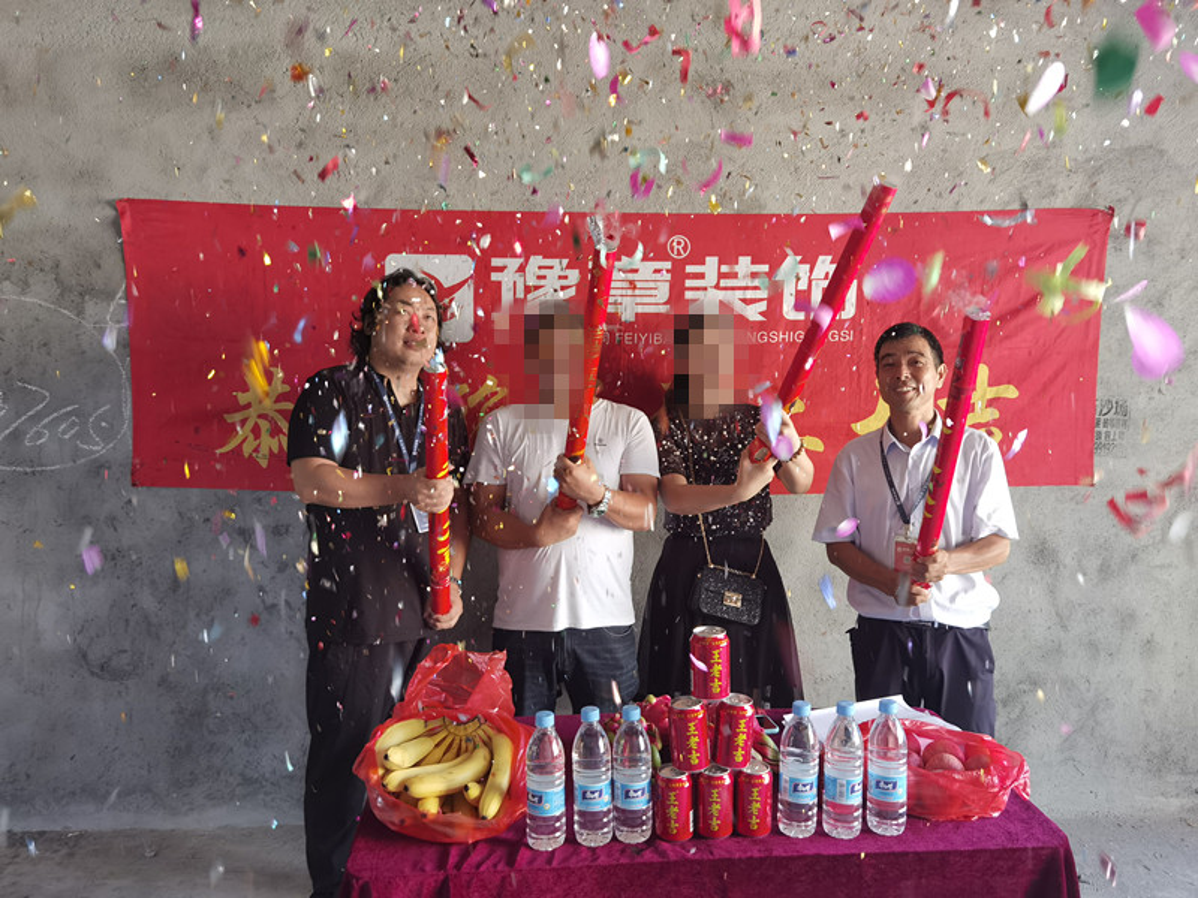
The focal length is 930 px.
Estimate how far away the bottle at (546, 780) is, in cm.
162.3
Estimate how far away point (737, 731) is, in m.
1.643
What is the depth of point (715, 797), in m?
1.630
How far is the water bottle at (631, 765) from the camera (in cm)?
156.4
